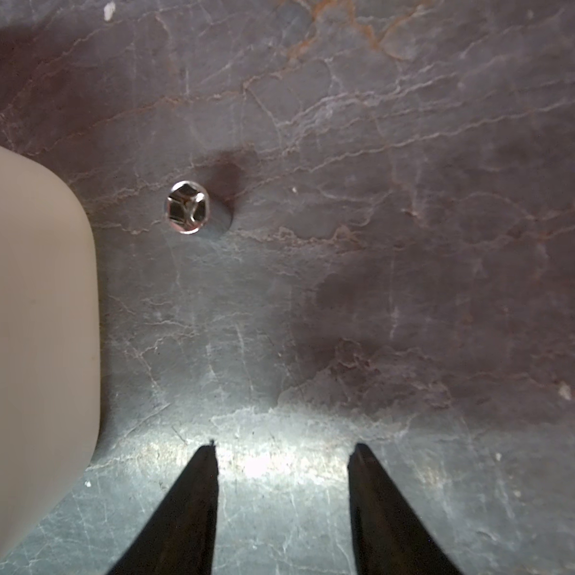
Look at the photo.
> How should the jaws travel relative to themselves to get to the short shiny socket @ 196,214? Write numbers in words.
left: three centimetres / up: six centimetres / forward: five centimetres
